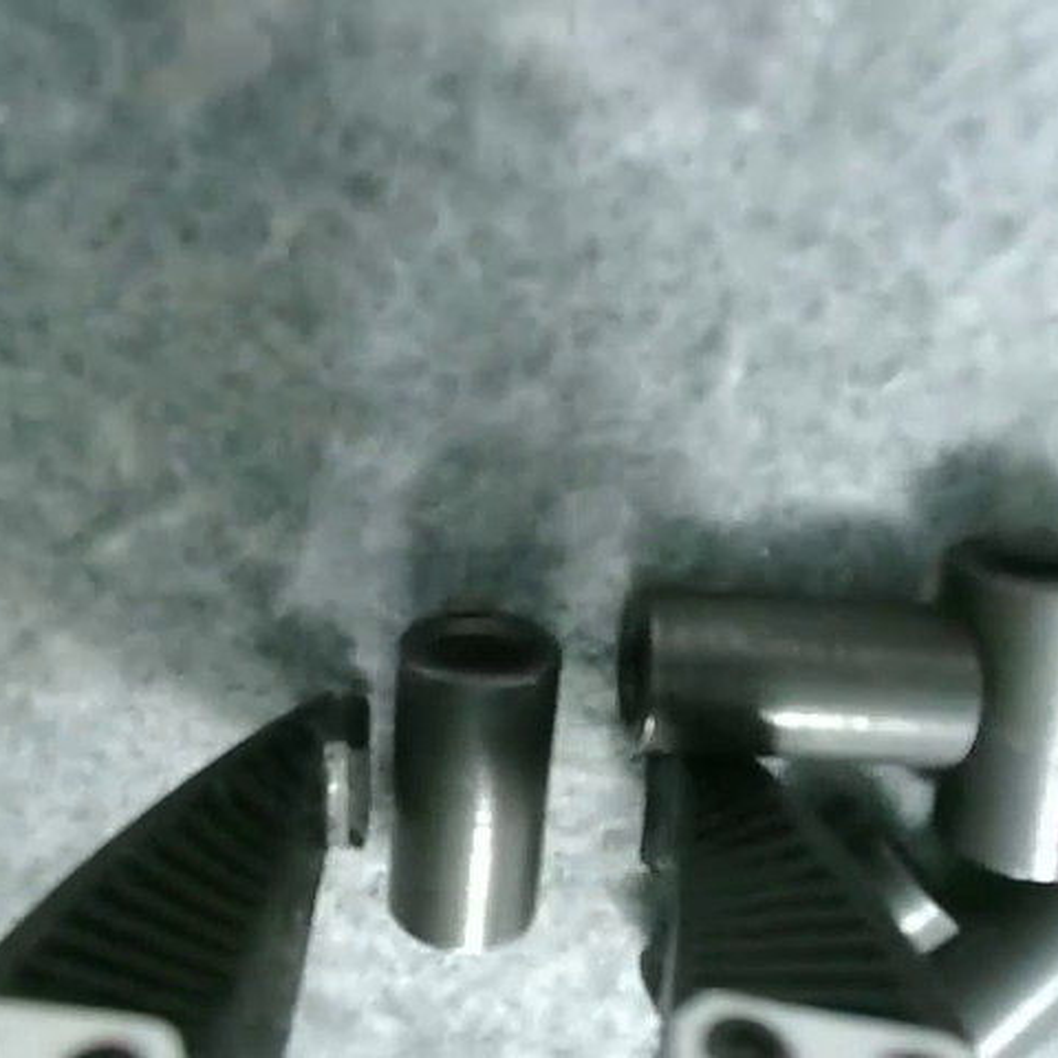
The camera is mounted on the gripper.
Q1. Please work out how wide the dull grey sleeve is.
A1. 1.8 centimeters

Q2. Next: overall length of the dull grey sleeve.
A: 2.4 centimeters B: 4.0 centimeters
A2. B

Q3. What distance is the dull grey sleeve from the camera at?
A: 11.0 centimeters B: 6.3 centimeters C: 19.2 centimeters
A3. A

